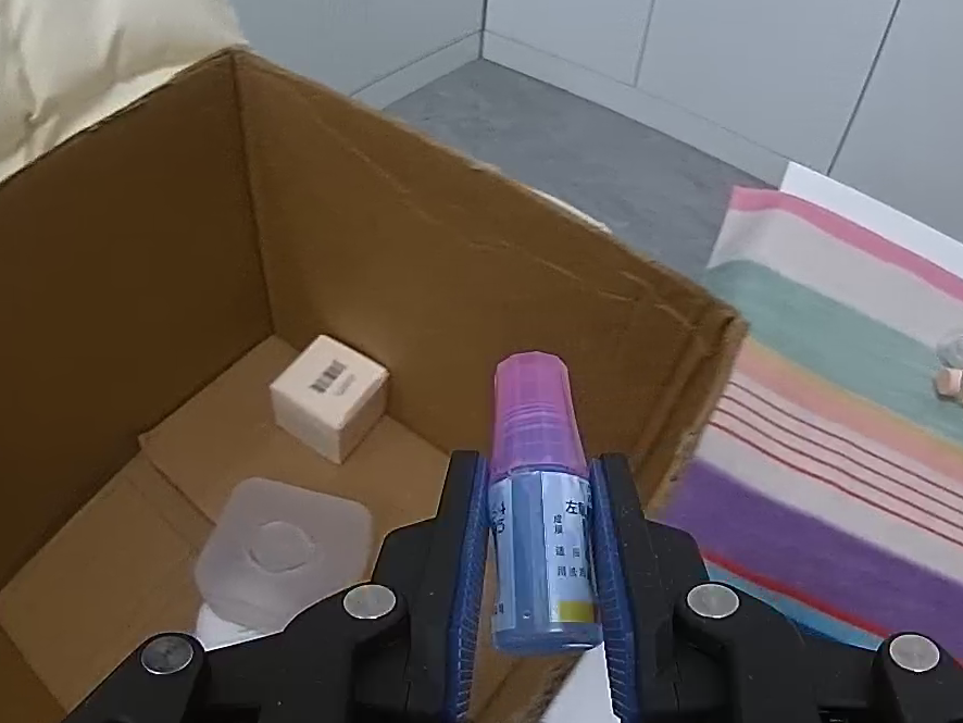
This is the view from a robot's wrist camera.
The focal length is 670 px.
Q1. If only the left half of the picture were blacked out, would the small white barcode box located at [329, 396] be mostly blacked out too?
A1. yes

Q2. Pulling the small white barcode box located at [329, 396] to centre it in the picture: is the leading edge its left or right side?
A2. right

